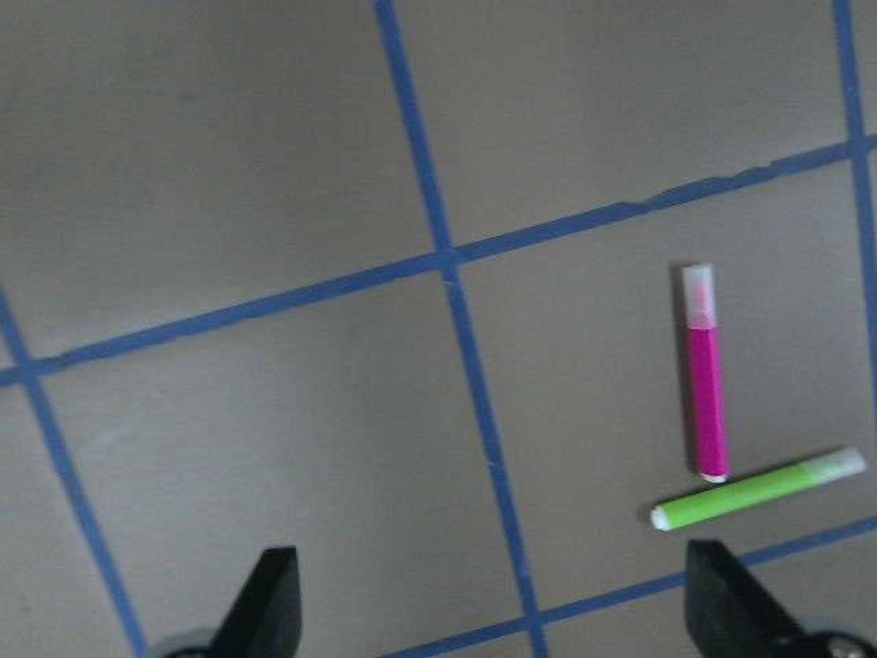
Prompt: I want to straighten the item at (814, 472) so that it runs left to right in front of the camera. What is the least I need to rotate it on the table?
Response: 15 deg

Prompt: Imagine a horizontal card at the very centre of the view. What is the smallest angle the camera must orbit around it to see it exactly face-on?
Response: 13 deg

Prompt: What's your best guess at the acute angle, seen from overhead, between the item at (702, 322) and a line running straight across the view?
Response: 81 deg

